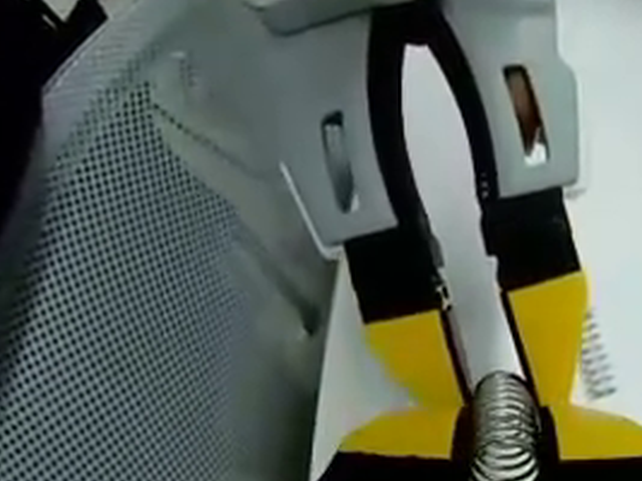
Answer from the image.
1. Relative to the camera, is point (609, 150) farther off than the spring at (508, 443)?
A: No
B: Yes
B: Yes
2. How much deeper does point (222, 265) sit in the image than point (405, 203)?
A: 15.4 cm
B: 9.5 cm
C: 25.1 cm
A: 15.4 cm
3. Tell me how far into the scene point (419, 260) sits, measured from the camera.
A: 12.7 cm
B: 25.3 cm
A: 12.7 cm
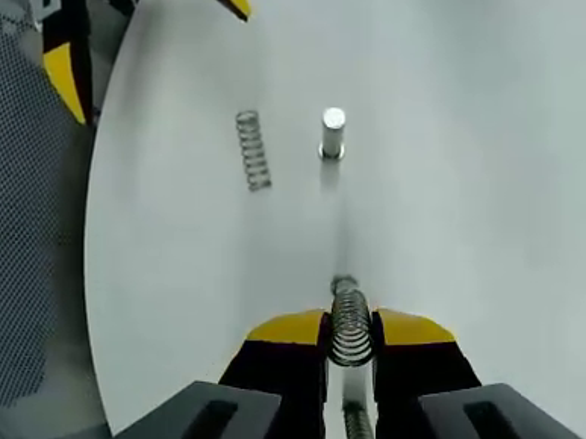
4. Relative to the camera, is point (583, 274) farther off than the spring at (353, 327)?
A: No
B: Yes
B: Yes
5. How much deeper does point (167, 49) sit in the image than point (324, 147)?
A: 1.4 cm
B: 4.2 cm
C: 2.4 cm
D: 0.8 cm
B: 4.2 cm
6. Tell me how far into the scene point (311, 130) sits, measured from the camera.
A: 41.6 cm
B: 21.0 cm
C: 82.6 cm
B: 21.0 cm
